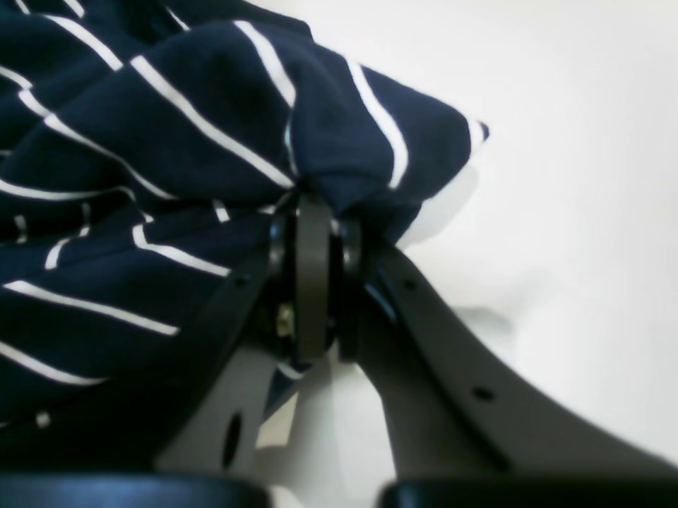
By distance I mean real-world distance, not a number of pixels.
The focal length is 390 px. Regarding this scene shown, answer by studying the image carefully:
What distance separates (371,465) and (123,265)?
11.3 centimetres

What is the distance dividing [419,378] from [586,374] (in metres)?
0.108

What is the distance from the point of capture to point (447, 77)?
14.5cm

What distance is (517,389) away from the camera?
0.191 ft

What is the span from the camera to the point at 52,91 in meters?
0.135

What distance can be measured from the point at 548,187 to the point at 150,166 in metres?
0.139

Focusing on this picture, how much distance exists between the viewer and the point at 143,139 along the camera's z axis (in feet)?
0.398

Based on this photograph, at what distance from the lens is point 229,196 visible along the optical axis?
128 millimetres

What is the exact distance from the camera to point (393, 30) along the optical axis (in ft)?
0.480

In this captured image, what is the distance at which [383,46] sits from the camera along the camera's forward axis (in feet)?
0.481

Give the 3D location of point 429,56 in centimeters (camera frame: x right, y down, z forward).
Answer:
(3.3, -7.4, 14.5)

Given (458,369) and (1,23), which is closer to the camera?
(458,369)

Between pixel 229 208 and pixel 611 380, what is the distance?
5.83 inches

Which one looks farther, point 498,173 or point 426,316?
point 498,173

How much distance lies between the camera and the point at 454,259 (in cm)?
14.4

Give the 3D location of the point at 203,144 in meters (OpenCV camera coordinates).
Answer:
(-0.043, -0.035, 0.122)
